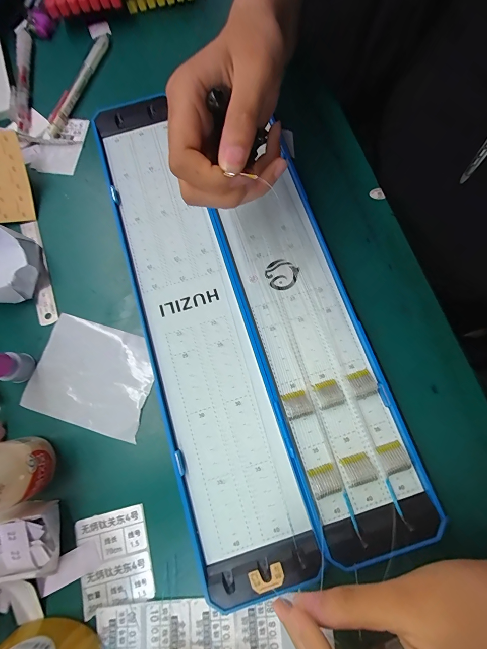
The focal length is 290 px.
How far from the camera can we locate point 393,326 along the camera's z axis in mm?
256

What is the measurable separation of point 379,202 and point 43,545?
39.4cm

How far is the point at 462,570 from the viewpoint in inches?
6.54

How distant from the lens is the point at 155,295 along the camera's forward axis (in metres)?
0.261

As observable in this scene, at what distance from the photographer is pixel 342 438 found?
0.752ft

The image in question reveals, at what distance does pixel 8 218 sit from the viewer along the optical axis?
281 mm

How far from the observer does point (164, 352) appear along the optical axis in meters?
0.248

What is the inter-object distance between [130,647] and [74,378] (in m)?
0.195

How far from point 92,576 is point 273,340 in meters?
0.221

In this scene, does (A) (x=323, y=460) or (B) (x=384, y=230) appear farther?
(B) (x=384, y=230)

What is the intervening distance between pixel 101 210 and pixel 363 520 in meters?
0.357

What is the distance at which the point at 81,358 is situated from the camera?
25.1 cm

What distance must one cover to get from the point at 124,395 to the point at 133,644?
17.0cm

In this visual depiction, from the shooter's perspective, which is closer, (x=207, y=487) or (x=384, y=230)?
(x=207, y=487)

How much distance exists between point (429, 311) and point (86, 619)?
0.356 metres

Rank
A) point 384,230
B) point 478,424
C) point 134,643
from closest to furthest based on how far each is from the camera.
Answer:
point 134,643 < point 478,424 < point 384,230

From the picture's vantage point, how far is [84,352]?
25.3 cm

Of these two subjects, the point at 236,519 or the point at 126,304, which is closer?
the point at 236,519

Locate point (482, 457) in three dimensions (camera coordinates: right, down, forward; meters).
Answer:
(0.188, 0.105, 0.231)

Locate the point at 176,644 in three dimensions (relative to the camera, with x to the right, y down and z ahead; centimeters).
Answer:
(-4.7, 22.2, 20.4)

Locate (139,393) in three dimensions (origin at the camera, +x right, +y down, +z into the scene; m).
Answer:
(-0.086, 0.058, 0.244)

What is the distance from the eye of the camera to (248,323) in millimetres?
254

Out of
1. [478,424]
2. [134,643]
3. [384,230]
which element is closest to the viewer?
[134,643]
